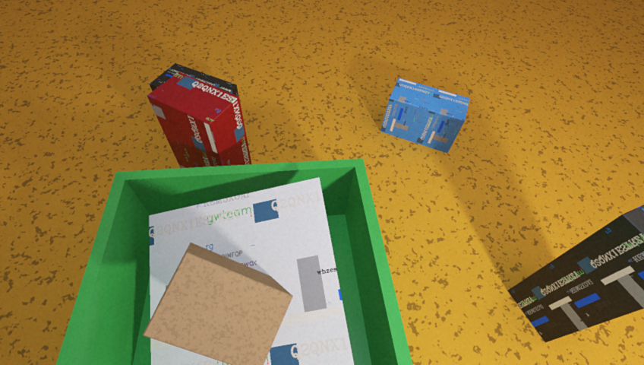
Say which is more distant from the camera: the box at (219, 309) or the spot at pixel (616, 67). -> spot at pixel (616, 67)
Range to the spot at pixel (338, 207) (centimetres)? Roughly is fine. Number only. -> 50
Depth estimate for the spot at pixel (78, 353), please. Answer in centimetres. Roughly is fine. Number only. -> 29
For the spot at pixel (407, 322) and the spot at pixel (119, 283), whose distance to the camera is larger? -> spot at pixel (407, 322)
